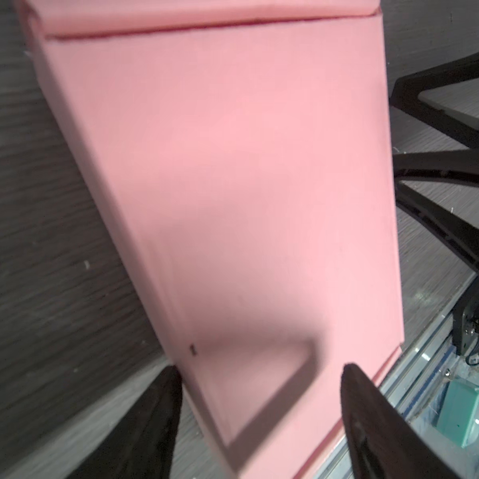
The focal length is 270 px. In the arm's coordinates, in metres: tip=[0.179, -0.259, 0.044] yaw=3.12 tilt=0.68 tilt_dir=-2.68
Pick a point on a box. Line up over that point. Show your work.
Box: pixel (239, 187)
Going straight down, the gripper lands at: (256, 383)
Gap right in the image ≈ -0.010 m
Gap up in the image ≈ 0.065 m
Image right, in the arm's axes = (cos(yaw), sin(yaw)) = (cos(3.12), sin(3.12)) = (-1.000, 0.022)
Image up, in the arm's axes = (-sin(yaw), cos(yaw)) = (-0.022, -1.000)
Move = gap right · image right + gap up · image up = -0.010 · (-1.000, 0.022) + 0.065 · (-0.022, -1.000) = (0.009, -0.065) m
Target = tip + move = (0.179, -0.259) + (0.009, -0.065) = (0.188, -0.324) m
Distance to move = √(0.009² + (-0.065)²) = 0.066 m
Lined up before the move (within 0.02 m)? 0.066 ≥ 0.02, so no
